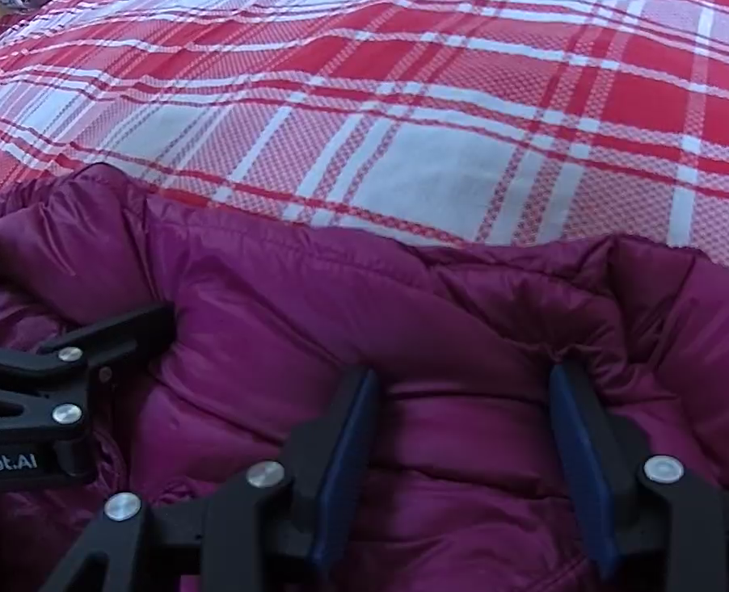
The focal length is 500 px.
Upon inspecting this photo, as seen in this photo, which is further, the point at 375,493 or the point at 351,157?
the point at 351,157

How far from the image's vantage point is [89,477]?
10.1 cm

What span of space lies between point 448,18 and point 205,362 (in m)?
0.20

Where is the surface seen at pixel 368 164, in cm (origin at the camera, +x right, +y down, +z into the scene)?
(0.1, -4.4, 16.2)

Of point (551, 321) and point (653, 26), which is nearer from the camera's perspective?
point (551, 321)

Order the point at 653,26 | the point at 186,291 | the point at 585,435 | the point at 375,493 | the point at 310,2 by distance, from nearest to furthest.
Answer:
the point at 585,435 → the point at 375,493 → the point at 186,291 → the point at 653,26 → the point at 310,2

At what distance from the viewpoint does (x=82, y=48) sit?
0.36 m

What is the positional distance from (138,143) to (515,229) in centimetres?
19.1

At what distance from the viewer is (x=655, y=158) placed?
13.3 centimetres

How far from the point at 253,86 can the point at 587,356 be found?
0.19 m

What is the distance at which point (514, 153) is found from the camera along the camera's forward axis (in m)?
0.15

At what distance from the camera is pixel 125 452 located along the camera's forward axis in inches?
4.88

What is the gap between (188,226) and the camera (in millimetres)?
151

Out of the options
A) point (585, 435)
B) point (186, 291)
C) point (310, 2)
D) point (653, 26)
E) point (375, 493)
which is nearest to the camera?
point (585, 435)

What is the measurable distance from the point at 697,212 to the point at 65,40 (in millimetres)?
561

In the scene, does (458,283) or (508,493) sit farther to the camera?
(458,283)

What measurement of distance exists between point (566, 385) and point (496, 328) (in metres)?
0.02

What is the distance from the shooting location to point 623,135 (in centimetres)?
14.2

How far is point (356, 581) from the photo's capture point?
0.294 feet

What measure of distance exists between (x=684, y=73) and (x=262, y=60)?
8.07 inches

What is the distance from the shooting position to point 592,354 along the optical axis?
0.10m

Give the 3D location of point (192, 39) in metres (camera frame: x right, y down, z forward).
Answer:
(-0.126, -0.170, 0.294)

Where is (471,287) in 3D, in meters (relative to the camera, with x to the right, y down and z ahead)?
(0.026, -0.002, 0.117)
